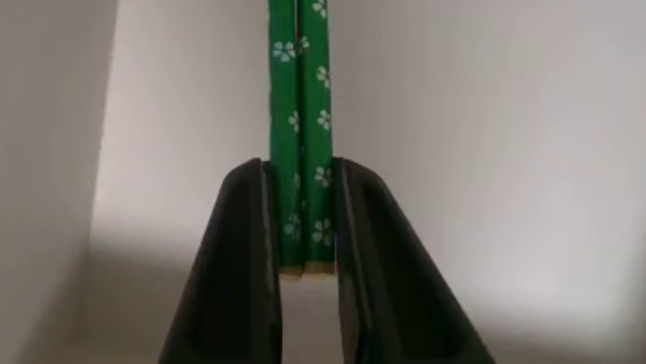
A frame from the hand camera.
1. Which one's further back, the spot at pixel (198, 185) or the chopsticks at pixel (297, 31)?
the spot at pixel (198, 185)
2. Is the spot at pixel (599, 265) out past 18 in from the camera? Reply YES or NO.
NO
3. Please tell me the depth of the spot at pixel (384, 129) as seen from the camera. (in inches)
12.7 in
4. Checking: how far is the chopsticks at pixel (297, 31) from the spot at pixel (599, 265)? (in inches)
10.1 in
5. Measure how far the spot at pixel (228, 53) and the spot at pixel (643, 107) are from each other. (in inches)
8.6 in
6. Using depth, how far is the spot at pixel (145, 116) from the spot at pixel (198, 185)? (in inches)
1.8 in
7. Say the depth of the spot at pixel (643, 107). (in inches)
13.0 in
